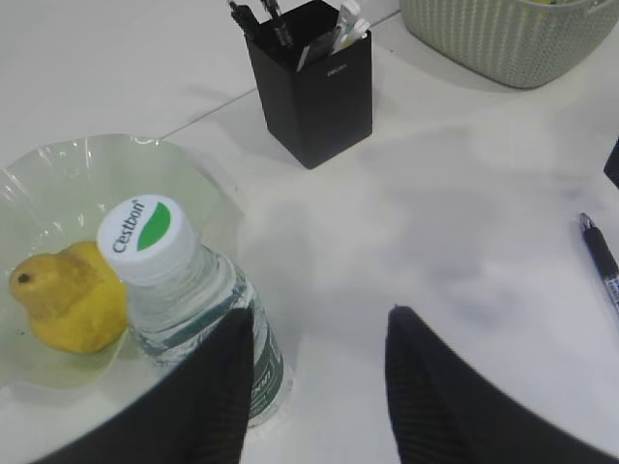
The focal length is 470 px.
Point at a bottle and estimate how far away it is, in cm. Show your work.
Location: (189, 301)
Edges: (148, 353), (238, 267)
Span in pixels = √((238 − 148)² + (353 − 267)²) = 124 px
Physical span ≈ 5.3 cm
Depth = focal length × physical span ÷ span in pixels = 470 × 5.3 ÷ 124 = 20.1 cm
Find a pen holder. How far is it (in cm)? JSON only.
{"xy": [314, 92], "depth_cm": 36.7}
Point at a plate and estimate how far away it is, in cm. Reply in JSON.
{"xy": [58, 185], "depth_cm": 40.2}
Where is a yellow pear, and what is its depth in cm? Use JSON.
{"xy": [68, 295], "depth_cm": 29.4}
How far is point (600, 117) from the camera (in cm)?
42.4
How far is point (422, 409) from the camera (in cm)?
8.8
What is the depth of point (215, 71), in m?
0.538
